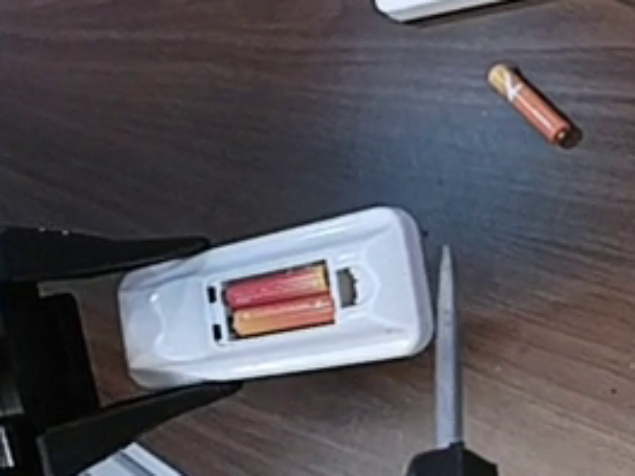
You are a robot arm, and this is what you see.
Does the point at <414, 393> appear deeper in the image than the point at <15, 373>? yes
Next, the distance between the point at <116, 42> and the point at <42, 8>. 0.126 m
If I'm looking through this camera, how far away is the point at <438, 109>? 0.363 m
